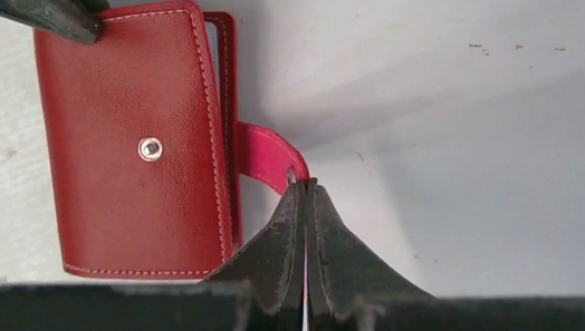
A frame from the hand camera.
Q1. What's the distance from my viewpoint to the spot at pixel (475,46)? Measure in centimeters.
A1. 18 centimeters

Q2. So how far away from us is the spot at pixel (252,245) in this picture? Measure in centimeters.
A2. 10 centimeters

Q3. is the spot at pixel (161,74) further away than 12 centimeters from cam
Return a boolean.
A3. True

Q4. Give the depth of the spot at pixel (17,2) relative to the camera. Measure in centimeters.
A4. 15 centimeters

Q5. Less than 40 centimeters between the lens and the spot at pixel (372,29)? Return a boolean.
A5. True

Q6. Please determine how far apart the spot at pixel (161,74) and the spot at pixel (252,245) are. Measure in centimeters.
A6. 9 centimeters

